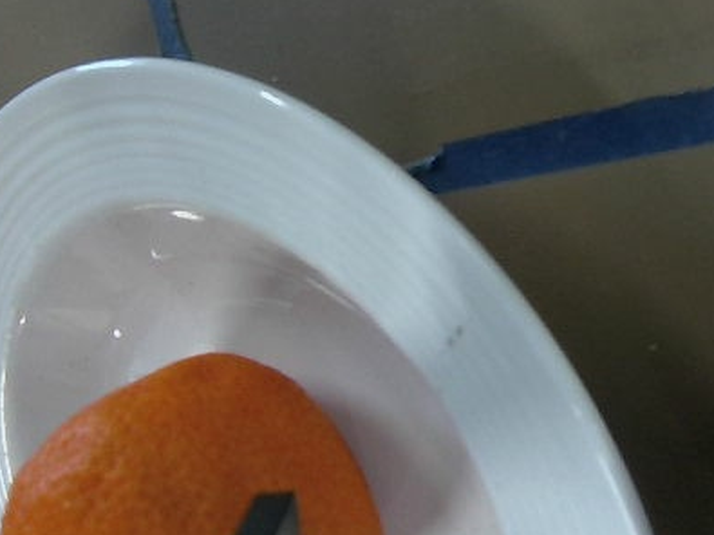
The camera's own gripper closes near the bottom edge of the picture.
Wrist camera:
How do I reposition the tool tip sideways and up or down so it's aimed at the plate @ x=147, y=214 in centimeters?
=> left 8.3 cm / up 5.5 cm
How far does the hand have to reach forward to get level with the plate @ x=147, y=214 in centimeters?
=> about 3.0 cm
